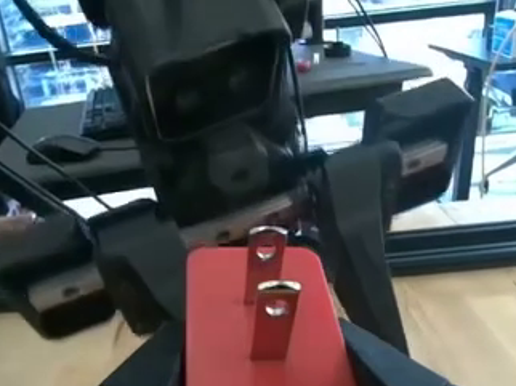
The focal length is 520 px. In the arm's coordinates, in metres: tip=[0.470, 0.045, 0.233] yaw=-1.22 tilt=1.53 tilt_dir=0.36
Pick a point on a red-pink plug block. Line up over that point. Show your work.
Red-pink plug block: pixel (265, 377)
Spot straight below the gripper: (264, 336)
Offset right in the picture ~ -0.001 m
Offset up in the picture ~ -0.025 m
Picture right, in the arm's axes = (cos(yaw), sin(yaw)) = (cos(-1.22), sin(-1.22)) = (0.344, -0.939)
Picture up, in the arm's axes = (-sin(yaw), cos(yaw)) = (0.939, 0.344)
Move = offset right * picture right + offset up * picture up = -0.001 * (0.344, -0.939) + (-0.025) * (0.939, 0.344) = (-0.024, -0.008) m
Goal = tip + move = (0.470, 0.045) + (-0.024, -0.008) = (0.446, 0.037) m
Distance to move = sqrt((-0.024)**2 + (-0.008)**2) = 0.025 m
Lined up to begin with (within 0.02 m)? 0.025 >= 0.02, so no
